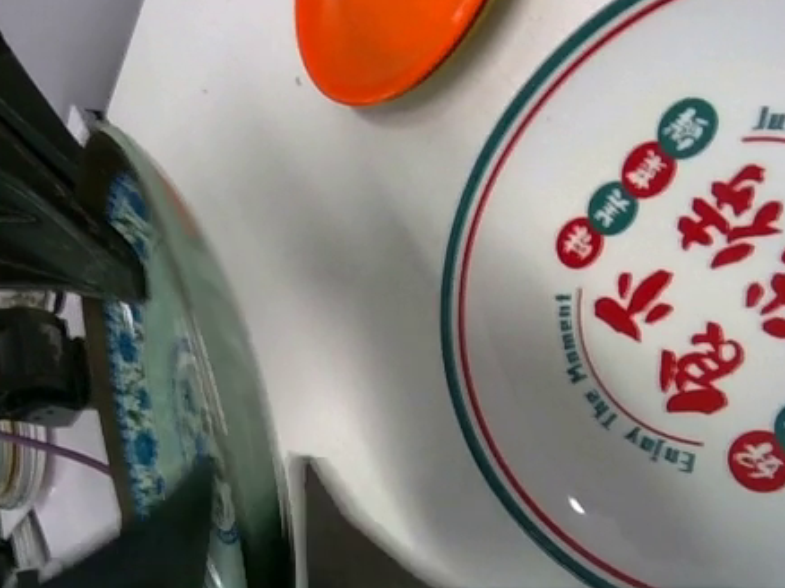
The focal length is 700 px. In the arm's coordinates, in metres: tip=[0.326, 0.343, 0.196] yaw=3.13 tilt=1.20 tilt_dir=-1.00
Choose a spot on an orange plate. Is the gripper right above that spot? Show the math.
Orange plate: at (382, 11)
Spot straight below the gripper: (635, 441)
Error right in the picture ≈ -0.132 m
Error up in the picture ≈ 0.207 m
Picture right, in the arm's axes = (cos(yaw), sin(yaw)) = (cos(3.13), sin(3.13)) = (-1.000, 0.012)
Picture up, in the arm's axes = (-sin(yaw), cos(yaw)) = (-0.012, -1.000)
Move = error right * picture right + error up * picture up = -0.132 * (-1.000, 0.012) + 0.207 * (-0.012, -1.000) = (0.130, -0.209) m
Target = tip + move = (0.326, 0.343) + (0.130, -0.209) = (0.456, 0.134) m
Length of the move = sqrt(0.130^2 + (-0.209)^2) = 0.246 m
Lined up (within 0.02 m)? 0.246 >= 0.02, so no
